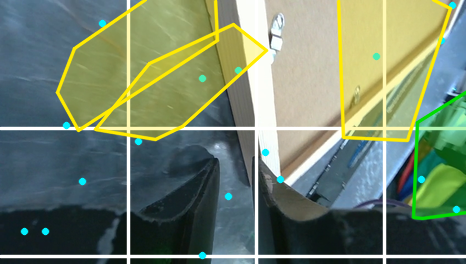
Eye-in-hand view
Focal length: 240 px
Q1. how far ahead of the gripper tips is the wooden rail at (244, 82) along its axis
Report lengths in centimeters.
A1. About 1.1cm.

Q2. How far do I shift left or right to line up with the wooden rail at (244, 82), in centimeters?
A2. Right: 0.6cm.

